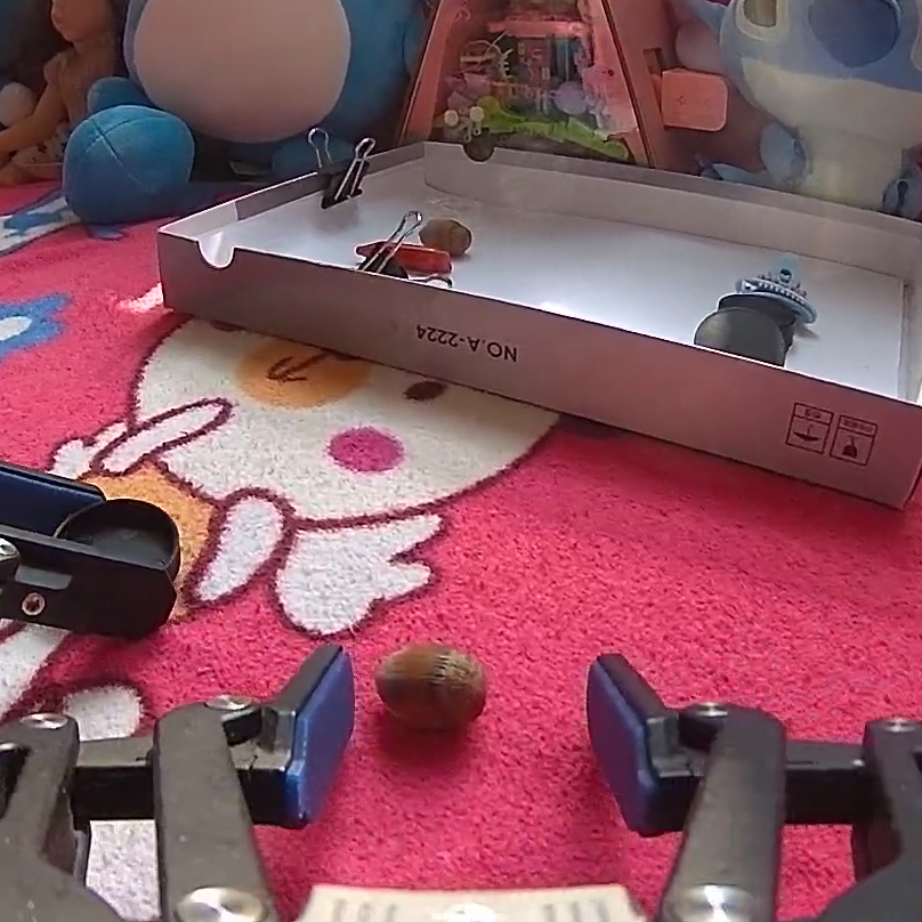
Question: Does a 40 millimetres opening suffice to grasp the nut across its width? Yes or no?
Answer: yes

